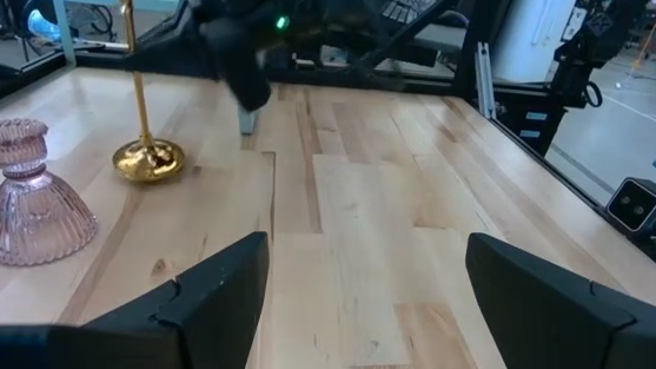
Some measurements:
Prompt: what is distance of the surface at (490, 61) to the camera
Say it as you would aloud.
Response: Seven hundred forty-nine millimetres

Prompt: Can you estimate how far the surface at (519, 351) is from the surface at (486, 165)? Say it as you would aloud.
Response: Four hundred millimetres

Prompt: Given the surface at (519, 351) and the surface at (179, 167), return the one closer to the camera.
Response: The surface at (519, 351)

Prompt: What is the distance between the camera and the surface at (589, 340)? Say it as you would aloud.
Response: Sixty-two millimetres

Prompt: What's the range from the camera to the surface at (486, 165)? Say it as you would aloud.
Response: Four hundred forty-nine millimetres

